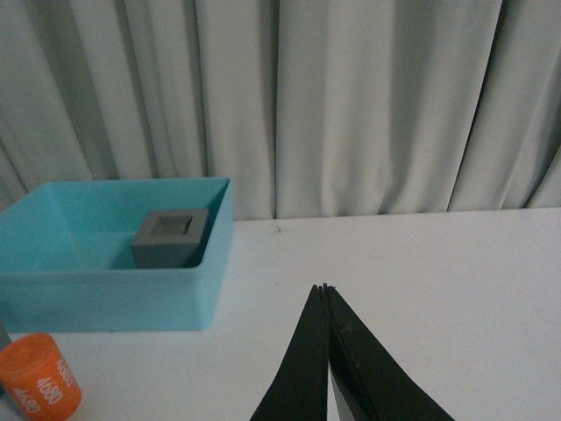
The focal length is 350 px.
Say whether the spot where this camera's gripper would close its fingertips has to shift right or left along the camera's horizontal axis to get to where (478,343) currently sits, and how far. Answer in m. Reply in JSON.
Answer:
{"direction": "right", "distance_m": 0.224}

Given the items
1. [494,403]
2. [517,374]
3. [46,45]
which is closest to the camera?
[494,403]

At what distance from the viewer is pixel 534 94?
1.692ft

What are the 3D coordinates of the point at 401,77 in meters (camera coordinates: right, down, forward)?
(0.183, -0.207, 0.525)

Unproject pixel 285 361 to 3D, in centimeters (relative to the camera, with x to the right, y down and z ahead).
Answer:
(0.1, 3.0, 7.0)

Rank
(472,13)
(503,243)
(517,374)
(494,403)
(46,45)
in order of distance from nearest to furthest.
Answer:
(494,403), (517,374), (472,13), (46,45), (503,243)

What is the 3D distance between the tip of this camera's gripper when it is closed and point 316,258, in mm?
460

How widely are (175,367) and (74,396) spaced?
99mm

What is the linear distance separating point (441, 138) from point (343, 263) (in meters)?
0.261

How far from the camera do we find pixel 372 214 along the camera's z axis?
0.665 metres

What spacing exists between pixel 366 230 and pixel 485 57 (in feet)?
1.024

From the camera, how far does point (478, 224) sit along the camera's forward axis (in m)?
0.622

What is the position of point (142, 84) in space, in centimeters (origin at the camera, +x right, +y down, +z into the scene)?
(-20.0, -18.8, 50.1)

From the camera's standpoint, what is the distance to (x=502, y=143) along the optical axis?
567mm

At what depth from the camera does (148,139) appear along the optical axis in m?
0.567

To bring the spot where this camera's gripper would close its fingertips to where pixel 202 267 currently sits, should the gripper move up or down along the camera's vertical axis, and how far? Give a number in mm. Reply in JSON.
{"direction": "down", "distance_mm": 34}

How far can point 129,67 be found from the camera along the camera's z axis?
0.497 m

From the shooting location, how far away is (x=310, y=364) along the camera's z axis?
2.70 inches

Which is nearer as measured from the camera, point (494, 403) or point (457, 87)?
point (494, 403)

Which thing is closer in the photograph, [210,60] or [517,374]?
[517,374]

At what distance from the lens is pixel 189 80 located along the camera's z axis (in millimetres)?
500

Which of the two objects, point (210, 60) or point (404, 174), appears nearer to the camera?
point (210, 60)

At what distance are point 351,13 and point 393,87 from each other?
0.418 ft

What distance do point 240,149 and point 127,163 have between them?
0.187 meters

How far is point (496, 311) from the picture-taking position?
17.67 inches

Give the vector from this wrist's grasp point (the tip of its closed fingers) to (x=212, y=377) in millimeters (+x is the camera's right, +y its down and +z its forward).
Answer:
(-83, 155, 278)

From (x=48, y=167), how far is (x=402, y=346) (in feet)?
1.964
